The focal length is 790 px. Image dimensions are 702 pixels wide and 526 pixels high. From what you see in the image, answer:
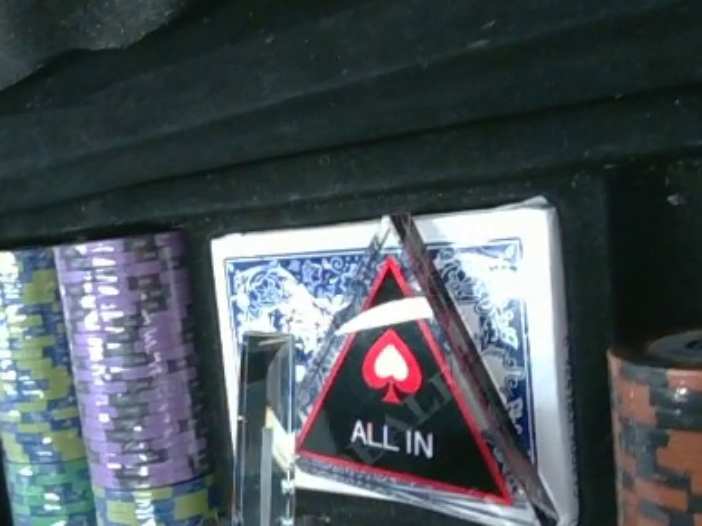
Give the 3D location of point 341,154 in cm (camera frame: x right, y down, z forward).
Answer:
(-0.2, -2.1, 16.1)

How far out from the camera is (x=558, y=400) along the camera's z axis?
0.16 meters

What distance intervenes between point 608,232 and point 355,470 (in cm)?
7.7

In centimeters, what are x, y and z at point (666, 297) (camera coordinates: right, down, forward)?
(6.0, 0.7, 15.7)

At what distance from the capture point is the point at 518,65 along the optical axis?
0.12 m

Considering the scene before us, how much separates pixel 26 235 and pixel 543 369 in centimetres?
15.4

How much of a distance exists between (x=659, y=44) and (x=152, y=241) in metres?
0.13

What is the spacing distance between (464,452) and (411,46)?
82 millimetres

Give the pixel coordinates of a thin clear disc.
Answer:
(261, 469)

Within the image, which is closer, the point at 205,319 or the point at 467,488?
the point at 467,488

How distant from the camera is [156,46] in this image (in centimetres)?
17.9

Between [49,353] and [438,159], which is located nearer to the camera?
[438,159]

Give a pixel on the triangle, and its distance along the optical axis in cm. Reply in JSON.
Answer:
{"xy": [397, 405], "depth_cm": 16.9}

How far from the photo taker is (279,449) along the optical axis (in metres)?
0.13

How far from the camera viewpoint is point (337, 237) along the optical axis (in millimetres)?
180

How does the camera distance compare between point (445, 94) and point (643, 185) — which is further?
point (643, 185)

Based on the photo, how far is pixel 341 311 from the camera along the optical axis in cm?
17.8

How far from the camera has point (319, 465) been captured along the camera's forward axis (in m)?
0.19

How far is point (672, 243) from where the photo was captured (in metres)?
0.16
